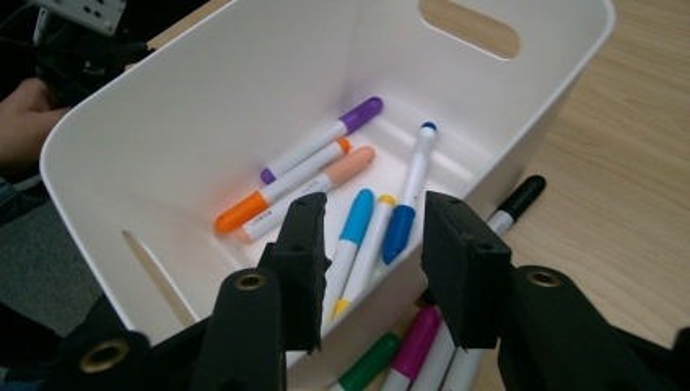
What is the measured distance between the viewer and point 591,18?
0.176m

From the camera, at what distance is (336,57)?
0.295 meters

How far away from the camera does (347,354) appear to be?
17.6 centimetres

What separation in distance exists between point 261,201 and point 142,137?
10.2 cm

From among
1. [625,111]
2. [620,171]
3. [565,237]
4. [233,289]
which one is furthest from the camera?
[625,111]

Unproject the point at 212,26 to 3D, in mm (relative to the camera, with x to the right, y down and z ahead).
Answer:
(-79, -101, 211)

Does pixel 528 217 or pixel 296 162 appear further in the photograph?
pixel 296 162

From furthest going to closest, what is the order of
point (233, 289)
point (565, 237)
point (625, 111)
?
point (625, 111) > point (565, 237) > point (233, 289)

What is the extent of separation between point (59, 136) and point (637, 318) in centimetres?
35.8

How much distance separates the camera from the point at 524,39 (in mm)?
219

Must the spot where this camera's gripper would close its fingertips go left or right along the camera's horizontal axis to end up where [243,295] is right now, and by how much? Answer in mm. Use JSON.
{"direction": "left", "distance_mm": 27}

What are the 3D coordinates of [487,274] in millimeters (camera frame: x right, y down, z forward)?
(29, 16, 71)

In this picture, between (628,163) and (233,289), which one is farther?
(628,163)

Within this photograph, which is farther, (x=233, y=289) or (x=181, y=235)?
(x=181, y=235)

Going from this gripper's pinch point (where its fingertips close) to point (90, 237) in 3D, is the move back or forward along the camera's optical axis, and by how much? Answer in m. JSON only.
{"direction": "forward", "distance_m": 0.041}

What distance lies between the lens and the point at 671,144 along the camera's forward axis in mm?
290

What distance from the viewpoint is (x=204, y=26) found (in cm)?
20.8

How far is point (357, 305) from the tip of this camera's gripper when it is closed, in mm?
32

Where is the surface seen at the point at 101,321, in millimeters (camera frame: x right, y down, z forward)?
(-254, 133, 368)

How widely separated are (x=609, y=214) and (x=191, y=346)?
307 mm

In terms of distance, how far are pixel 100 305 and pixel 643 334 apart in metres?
0.492

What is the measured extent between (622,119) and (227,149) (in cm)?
33.6

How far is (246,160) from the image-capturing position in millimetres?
289

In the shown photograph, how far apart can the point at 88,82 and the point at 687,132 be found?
50.6 centimetres

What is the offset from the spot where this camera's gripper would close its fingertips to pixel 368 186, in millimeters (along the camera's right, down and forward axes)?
(12, -14, 189)

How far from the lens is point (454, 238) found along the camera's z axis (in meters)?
0.078

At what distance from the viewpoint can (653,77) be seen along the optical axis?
325mm
